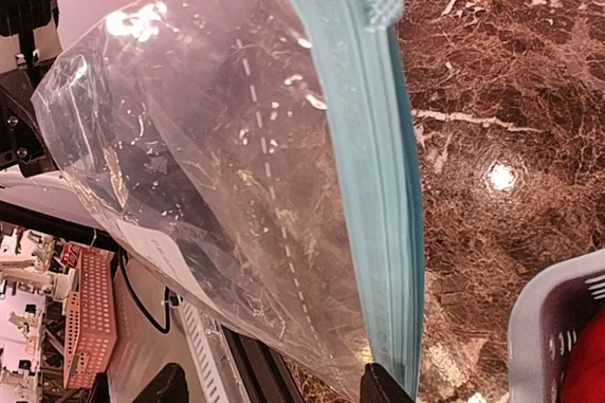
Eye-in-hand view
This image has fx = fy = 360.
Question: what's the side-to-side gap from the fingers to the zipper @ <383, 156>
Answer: Approximately 2.1 centimeters to the right.

